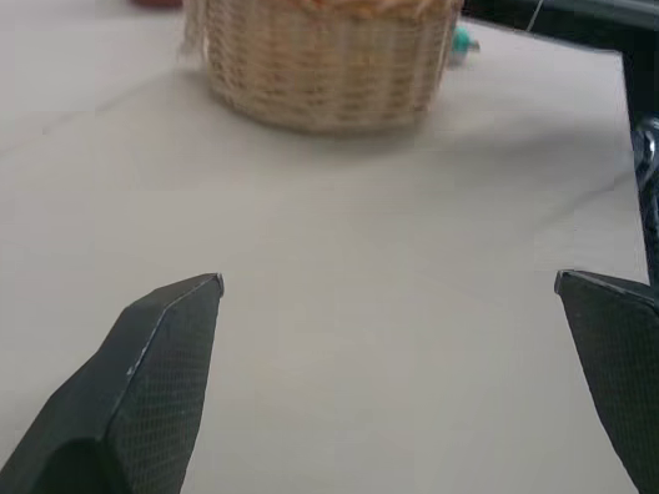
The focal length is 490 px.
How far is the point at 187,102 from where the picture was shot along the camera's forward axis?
0.377 m

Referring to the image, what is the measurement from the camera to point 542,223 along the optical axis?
12.43 inches

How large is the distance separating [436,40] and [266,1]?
11.9 cm

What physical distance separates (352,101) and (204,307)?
0.916 ft

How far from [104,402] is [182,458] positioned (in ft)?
0.075

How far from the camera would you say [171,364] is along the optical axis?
7.3 centimetres

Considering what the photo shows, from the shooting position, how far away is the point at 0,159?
290 mm

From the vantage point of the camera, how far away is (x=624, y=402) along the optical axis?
78 millimetres

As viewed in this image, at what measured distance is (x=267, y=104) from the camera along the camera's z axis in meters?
0.349

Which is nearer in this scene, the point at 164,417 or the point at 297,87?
the point at 164,417

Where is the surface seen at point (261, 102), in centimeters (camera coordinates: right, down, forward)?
(-4.8, -10.2, 35.0)

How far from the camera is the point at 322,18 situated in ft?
1.001

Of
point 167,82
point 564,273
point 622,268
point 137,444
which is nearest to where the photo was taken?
point 137,444

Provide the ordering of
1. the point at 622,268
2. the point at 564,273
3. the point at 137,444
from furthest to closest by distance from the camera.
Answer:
the point at 622,268 → the point at 564,273 → the point at 137,444

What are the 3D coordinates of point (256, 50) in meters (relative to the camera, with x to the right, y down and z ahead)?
(-0.049, -0.131, 0.330)

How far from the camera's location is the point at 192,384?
0.081m

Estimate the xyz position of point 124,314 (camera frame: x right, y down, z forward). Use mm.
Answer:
(-31, 10, 74)

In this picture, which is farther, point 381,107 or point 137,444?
point 381,107

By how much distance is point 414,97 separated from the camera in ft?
1.201

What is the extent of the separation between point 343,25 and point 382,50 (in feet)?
0.105

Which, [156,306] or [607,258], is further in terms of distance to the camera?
[607,258]

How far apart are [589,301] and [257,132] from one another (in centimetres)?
29.7
